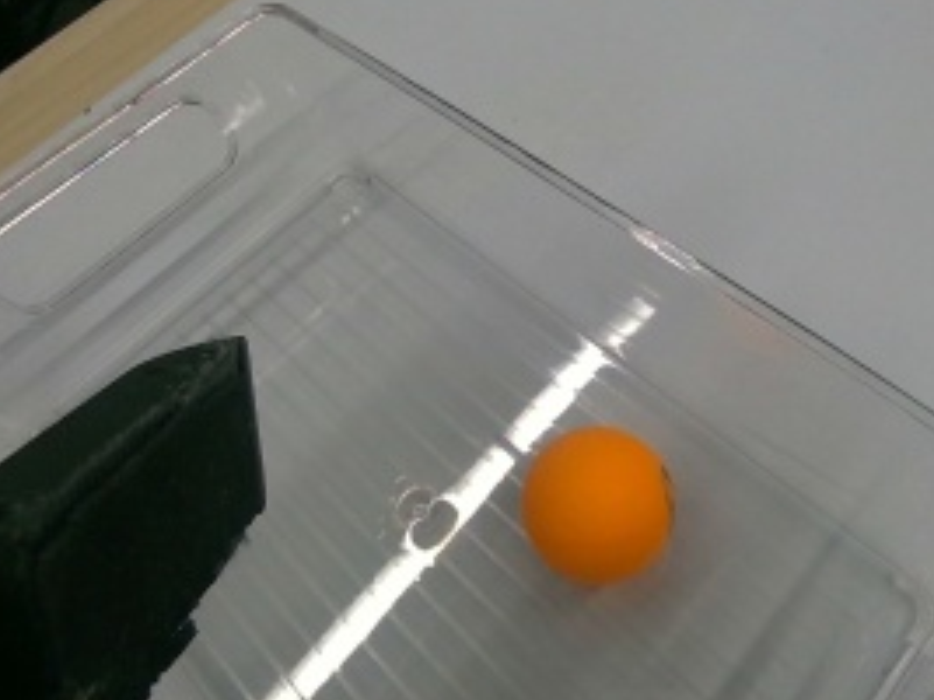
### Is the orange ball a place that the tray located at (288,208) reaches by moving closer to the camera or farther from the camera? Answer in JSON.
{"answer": "closer"}

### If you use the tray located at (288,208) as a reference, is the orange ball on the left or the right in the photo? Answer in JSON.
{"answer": "right"}

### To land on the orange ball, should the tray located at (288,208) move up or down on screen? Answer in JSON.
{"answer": "down"}

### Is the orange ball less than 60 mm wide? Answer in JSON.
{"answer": true}

